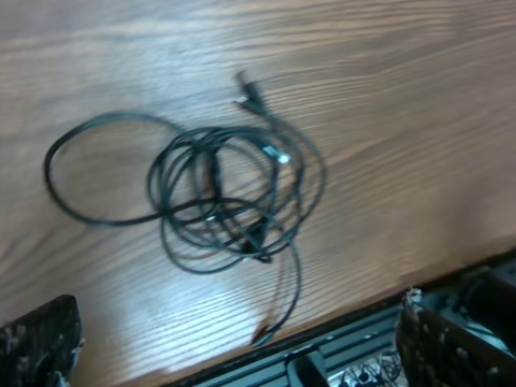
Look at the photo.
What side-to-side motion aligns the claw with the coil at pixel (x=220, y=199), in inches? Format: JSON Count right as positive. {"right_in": -0.9}
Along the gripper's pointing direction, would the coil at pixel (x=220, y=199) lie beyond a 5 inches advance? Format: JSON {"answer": true}
